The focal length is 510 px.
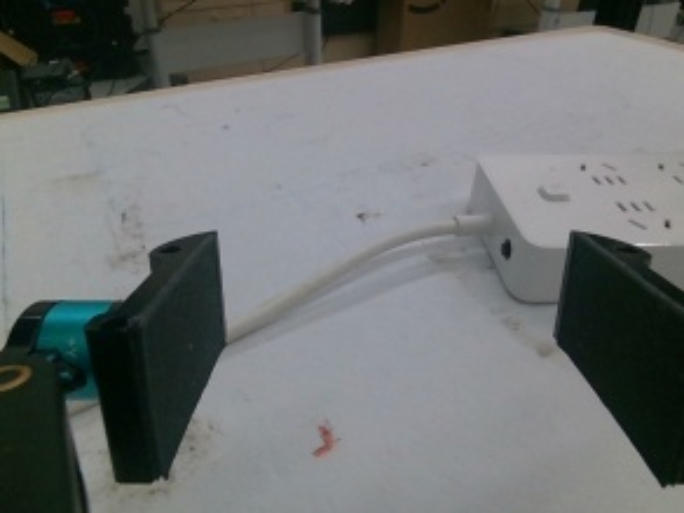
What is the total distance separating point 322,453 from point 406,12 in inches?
101.37

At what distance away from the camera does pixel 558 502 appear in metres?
0.149

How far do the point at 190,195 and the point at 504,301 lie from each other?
0.599 ft

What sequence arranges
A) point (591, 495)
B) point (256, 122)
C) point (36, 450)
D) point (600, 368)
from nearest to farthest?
point (36, 450)
point (600, 368)
point (591, 495)
point (256, 122)

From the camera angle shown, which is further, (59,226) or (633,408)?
(59,226)

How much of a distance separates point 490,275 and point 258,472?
136 mm

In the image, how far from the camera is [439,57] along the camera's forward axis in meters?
0.525

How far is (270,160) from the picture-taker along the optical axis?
0.330 meters

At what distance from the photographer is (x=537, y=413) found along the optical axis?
0.173m

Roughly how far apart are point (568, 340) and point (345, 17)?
2.722 metres

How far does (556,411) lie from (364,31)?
9.001 ft

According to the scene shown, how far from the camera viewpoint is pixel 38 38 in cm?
230.2

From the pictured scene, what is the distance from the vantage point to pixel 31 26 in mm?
2271

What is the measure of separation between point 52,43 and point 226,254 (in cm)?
262.5

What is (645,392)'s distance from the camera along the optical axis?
0.080 meters

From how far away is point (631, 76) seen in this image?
0.481 meters

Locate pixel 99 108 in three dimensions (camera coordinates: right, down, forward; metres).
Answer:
(-0.192, -0.117, 0.405)

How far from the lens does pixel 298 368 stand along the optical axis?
0.190 m

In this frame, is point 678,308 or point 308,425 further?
point 308,425

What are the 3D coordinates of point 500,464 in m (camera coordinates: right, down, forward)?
(0.050, 0.065, 0.158)

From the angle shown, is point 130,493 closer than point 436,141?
Yes

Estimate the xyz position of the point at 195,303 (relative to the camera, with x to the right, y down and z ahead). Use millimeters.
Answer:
(-26, 8, 90)

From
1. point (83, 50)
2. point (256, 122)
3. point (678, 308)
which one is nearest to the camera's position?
point (678, 308)
